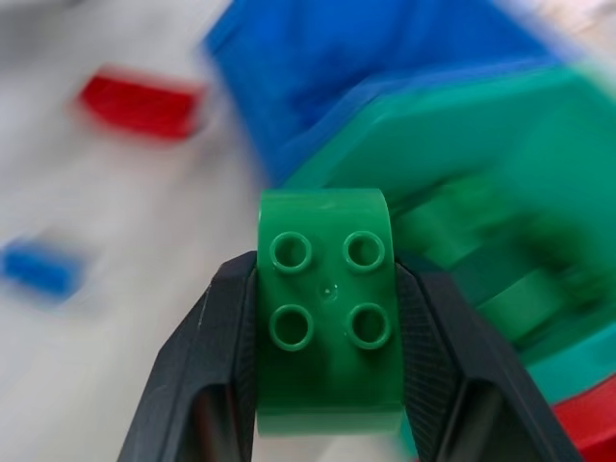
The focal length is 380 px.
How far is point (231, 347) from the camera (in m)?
0.062
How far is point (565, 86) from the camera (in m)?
0.200
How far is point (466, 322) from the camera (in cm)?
6.3
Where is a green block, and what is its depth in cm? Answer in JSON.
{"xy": [327, 319], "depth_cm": 8.5}
